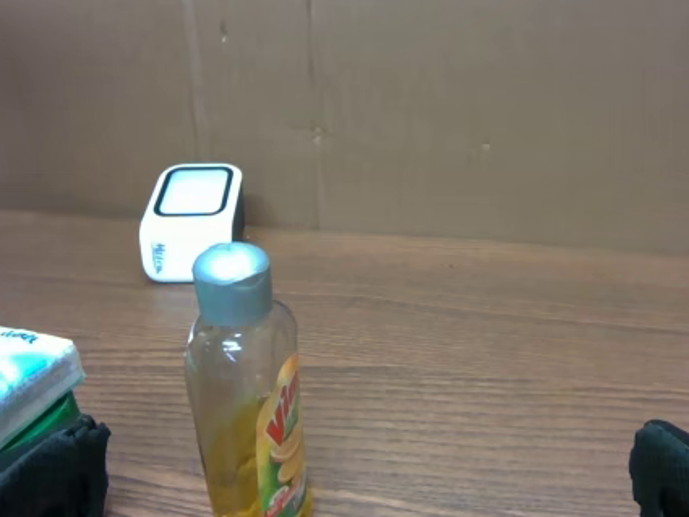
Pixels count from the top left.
- What's the distance from my viewpoint to the spot at pixel x=252, y=425, in inches? Roughly is fine. Digits only.
= 9
- For this image, is the camera closer to the spot at pixel x=52, y=367 or not, when compared with the spot at pixel x=547, y=162? (yes/no)
= Yes.
- Is the spot at pixel x=513, y=373 or is the spot at pixel x=461, y=449 the farther one from the camera?
= spot at pixel x=513, y=373
